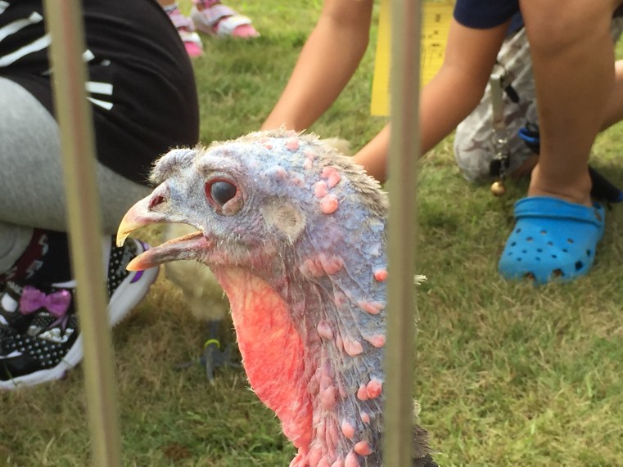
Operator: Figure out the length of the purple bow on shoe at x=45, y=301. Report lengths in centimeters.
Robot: ~5.1 centimeters
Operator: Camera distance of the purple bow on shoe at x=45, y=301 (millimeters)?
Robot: ~1228 millimeters
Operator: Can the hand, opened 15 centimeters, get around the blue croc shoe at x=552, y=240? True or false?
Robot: true
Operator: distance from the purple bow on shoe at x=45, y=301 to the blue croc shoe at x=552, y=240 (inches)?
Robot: ~21.4 inches
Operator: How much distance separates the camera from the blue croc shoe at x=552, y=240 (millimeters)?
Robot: ~1334 millimeters
